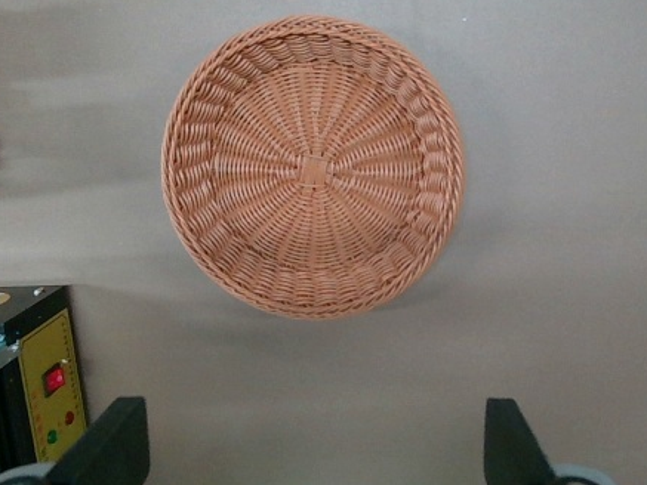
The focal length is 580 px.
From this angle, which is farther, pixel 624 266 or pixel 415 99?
pixel 624 266

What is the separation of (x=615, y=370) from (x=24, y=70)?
716 mm

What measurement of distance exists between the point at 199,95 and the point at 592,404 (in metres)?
0.55

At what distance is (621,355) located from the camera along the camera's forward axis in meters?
0.63

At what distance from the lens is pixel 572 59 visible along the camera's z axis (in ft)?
1.83

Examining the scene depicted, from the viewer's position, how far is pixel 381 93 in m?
0.57

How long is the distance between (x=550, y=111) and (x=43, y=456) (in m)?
0.62

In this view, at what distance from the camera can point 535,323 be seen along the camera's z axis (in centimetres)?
62.7

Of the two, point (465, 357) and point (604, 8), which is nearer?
point (604, 8)

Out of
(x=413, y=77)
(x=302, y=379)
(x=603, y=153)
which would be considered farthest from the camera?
(x=302, y=379)

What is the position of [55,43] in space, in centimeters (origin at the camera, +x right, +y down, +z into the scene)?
(-27.2, -20.3, 59.6)

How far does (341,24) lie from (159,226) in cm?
29.0

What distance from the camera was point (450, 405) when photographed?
0.66 meters

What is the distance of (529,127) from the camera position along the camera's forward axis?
577 millimetres

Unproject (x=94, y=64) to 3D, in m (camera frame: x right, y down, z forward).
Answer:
(-0.234, -0.183, 0.598)

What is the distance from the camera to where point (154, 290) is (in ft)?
2.14

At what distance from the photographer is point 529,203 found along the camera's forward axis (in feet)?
1.96

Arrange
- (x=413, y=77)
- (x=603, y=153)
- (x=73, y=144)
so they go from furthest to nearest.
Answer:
1. (x=73, y=144)
2. (x=603, y=153)
3. (x=413, y=77)

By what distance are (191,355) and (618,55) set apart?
56.0 cm

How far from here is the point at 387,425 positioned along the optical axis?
670 millimetres

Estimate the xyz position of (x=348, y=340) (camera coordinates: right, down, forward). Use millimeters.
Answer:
(29, 110, 649)
